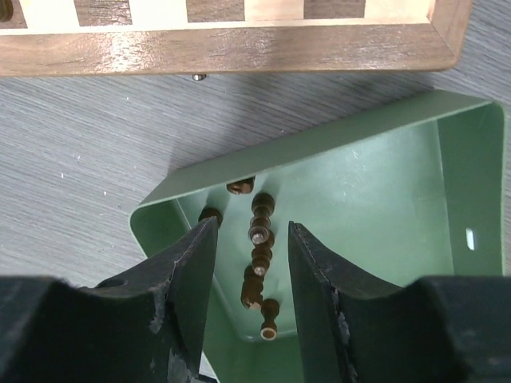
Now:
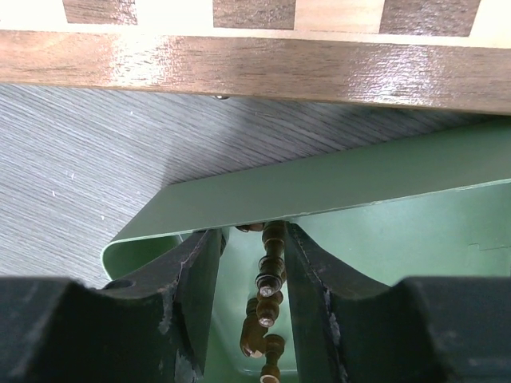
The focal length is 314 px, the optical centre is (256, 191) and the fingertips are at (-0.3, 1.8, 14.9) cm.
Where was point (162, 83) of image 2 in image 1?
[152, 67]
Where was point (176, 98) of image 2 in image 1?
[163, 84]
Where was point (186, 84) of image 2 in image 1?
[170, 67]
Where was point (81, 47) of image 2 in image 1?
[90, 44]
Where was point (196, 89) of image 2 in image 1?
[178, 70]
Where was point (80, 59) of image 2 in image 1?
[89, 53]
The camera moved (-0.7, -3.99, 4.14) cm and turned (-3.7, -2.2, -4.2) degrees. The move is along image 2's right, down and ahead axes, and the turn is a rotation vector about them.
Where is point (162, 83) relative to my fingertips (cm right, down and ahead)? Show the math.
Same point in image 1: (152, 67)
Lens distortion: small
Without the rotation = (152, 67) rotated by (3.7, 2.2, 4.2) degrees = (173, 37)
Parallax in y = 37 − 83 = -46 px
Pixels from centre = 37 − 191 = -154 px
Depth = (focal length × move down − pixels from centre × move ahead) ÷ parallax = (314 × (-3.99) − (-154) × 4.14) ÷ (-46) = (-1252.86 − (-637.56)) ÷ (-46) = -615.3 ÷ (-46) = 13.4 cm
Right of the camera = (x − centre x) × depth ÷ focal length = (162 − 256) × 13.4 ÷ 314 = -4.0 cm
Down from the camera = (y − centre y) × depth ÷ focal length = (83 − 191) × 13.4 ÷ 314 = -4.6 cm
Offset = (right, down, depth) − fingertips = (-4.0, -4.6, 13.4) − (-0.3, 1.8, 14.9) = (-3.7, -6.4, -1.5) cm
Between the fingers? no
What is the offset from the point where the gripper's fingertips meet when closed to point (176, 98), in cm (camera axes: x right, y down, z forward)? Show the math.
Same point in image 1: (163, 84)
Lens distortion: small
Without the rotation = (163, 84) rotated by (3.7, 2.2, 4.2) degrees = (183, 56)
Parallax in y = 56 − 98 = -42 px
Pixels from centre = 56 − 191 = -135 px
Depth = (focal length × move down − pixels from centre × move ahead) ÷ parallax = (314 × (-3.99) − (-135) × 4.14) ÷ (-42) = (-1252.86 − (-558.9)) ÷ (-42) = -693.96 ÷ (-42) = 16.5 cm
Right of the camera = (x − centre x) × depth ÷ focal length = (176 − 256) × 16.5 ÷ 314 = -4.2 cm
Down from the camera = (y − centre y) × depth ÷ focal length = (98 − 191) × 16.5 ÷ 314 = -4.9 cm
Offset = (right, down, depth) − fingertips = (-4.2, -4.9, 16.5) − (-0.3, 1.8, 14.9) = (-3.9, -6.7, 1.6) cm
Between the fingers? no
